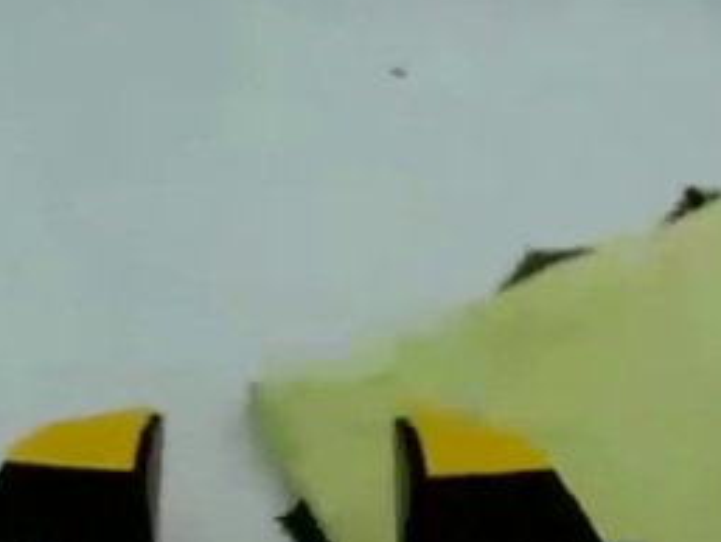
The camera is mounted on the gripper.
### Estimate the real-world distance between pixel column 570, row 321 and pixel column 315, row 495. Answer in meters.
0.113 m.

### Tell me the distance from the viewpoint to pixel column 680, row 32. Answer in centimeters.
53.9 cm.

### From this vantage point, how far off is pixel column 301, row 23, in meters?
0.407 m.

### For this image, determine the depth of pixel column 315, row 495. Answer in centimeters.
14.9 cm.

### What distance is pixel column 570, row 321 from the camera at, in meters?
0.209 m.

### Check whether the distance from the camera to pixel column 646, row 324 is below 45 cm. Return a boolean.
True

